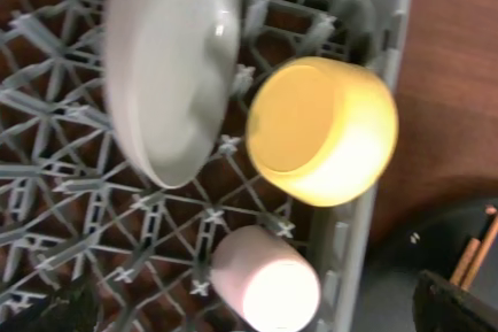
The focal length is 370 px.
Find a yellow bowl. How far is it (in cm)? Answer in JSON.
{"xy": [321, 124], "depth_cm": 25.3}
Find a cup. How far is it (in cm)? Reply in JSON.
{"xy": [263, 275], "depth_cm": 25.5}
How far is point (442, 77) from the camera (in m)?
0.400
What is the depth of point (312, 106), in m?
0.261
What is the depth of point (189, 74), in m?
0.292
